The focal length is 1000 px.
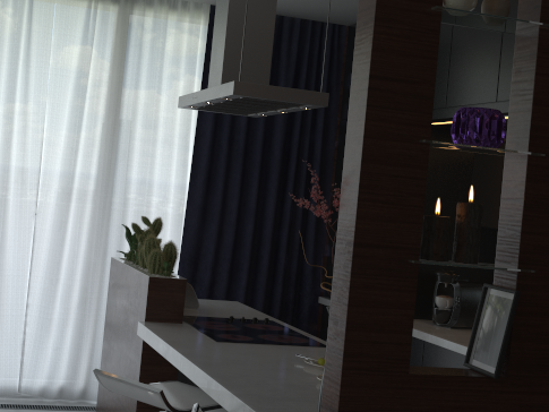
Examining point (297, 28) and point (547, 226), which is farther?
point (297, 28)

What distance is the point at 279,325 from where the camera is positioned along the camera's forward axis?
4837 mm

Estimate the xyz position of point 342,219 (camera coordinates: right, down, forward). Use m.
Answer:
(0.17, 0.03, 2.46)

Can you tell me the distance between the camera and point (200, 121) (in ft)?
20.7

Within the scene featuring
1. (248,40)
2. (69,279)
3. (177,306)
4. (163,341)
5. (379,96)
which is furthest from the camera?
(69,279)

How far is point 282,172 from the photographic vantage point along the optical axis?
6.57m

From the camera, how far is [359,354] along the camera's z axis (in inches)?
94.6

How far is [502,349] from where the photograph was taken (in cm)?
249

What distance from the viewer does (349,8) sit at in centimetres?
600

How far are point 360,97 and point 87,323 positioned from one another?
4101 mm

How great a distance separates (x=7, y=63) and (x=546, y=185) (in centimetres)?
422

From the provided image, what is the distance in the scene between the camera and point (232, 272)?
6.46 metres

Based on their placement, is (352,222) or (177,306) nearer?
(352,222)

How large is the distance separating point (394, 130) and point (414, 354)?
3081 mm

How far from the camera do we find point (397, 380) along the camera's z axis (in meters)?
2.44

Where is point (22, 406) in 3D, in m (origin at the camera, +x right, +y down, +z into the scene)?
(-1.50, 1.20, 5.96)

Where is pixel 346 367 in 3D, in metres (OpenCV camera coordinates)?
(0.17, 0.38, 2.39)

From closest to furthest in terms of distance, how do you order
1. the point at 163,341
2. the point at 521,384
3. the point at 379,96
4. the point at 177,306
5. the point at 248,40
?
the point at 379,96 < the point at 521,384 < the point at 163,341 < the point at 177,306 < the point at 248,40

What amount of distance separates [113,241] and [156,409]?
1.87 metres

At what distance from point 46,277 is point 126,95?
1.23m

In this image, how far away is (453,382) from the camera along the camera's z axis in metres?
2.49

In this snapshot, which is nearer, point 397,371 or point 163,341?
point 397,371

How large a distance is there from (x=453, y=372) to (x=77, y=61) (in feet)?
13.7
